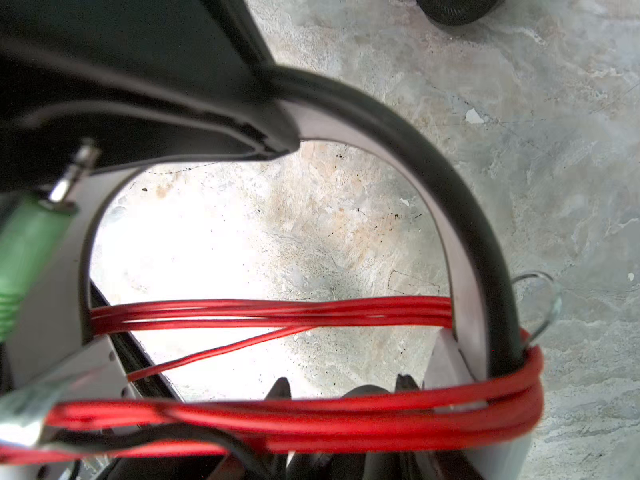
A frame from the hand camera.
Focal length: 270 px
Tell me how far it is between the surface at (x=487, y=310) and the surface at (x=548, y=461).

That's roughly 37.1 centimetres.

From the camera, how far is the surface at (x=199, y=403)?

Looks like 6.7 centimetres.

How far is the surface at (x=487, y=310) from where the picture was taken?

Roughly 6.1 centimetres from the viewpoint.

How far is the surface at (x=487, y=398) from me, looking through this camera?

That's 5.9 centimetres.

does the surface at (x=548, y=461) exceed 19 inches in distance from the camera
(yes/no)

No

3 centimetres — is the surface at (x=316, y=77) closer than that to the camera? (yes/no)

No

